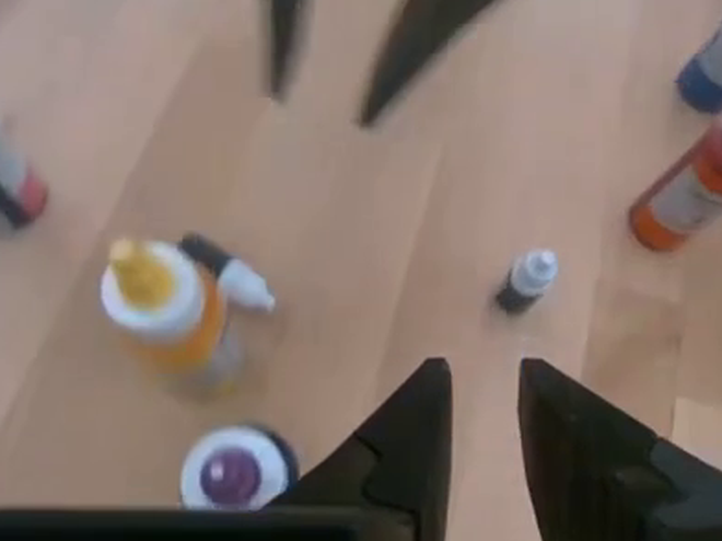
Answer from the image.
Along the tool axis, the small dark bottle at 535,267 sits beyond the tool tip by 14.9 centimetres.
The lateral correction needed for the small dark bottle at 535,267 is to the right.
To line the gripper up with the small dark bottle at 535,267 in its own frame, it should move 4.0 centimetres to the right and 2.5 centimetres down.
